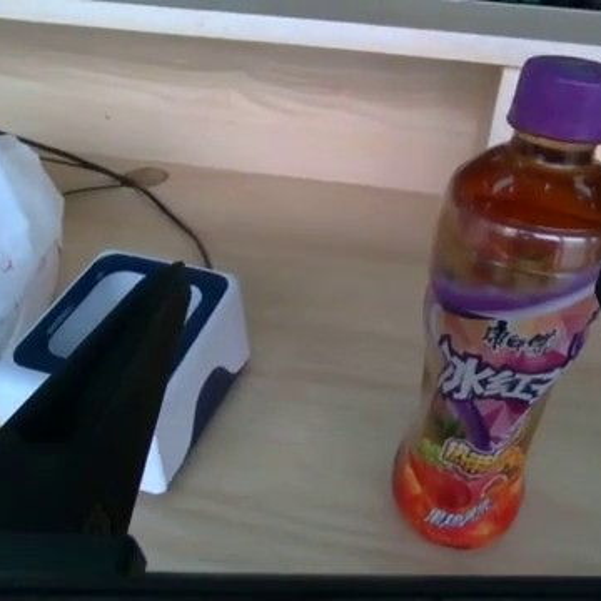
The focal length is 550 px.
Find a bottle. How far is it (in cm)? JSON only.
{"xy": [535, 219], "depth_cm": 16.1}
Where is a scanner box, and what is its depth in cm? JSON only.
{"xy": [212, 361], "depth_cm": 31.1}
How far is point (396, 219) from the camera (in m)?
0.532
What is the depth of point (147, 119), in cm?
58.9
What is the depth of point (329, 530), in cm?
28.3
